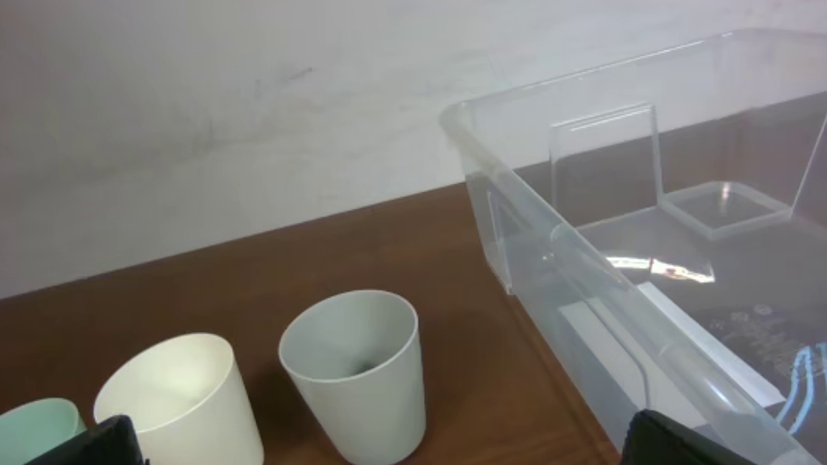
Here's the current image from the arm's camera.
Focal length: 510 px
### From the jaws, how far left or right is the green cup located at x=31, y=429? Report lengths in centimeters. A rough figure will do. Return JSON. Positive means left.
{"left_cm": 20}

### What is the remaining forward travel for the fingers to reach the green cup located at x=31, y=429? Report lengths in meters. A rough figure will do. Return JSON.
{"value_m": 0.14}

